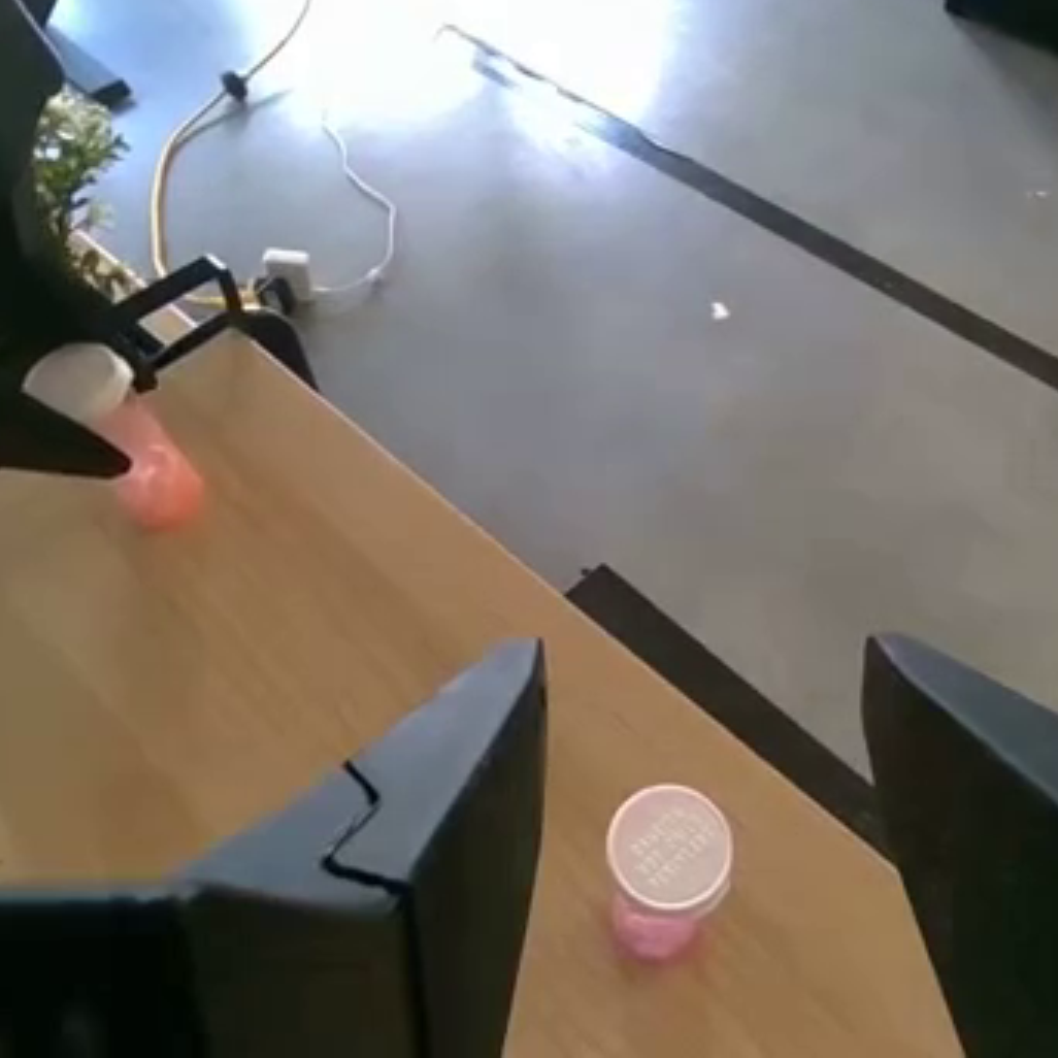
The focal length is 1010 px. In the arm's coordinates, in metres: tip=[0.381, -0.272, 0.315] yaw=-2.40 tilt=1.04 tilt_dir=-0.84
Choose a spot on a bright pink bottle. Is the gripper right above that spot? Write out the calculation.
Bright pink bottle: pixel (663, 870)
Where the gripper would land: (659, 1018)
Gap right in the picture ≈ -0.001 m
Gap up in the picture ≈ 0.015 m
Picture right, in the arm's axes = (cos(yaw), sin(yaw)) = (cos(-2.40), sin(-2.40)) = (-0.737, -0.675)
Picture up, in the arm's axes = (-sin(yaw), cos(yaw)) = (0.675, -0.737)
Move = gap right × picture right + gap up × picture up = -0.001 × (-0.737, -0.675) + 0.015 × (0.675, -0.737) = (0.011, -0.010) m
Target = tip + move = (0.381, -0.272) + (0.011, -0.010) = (0.392, -0.282) m
Distance to move = √(0.011² + (-0.010)²) = 0.015 m
Lined up (within 0.02 m)? 0.015 < 0.02, so yes
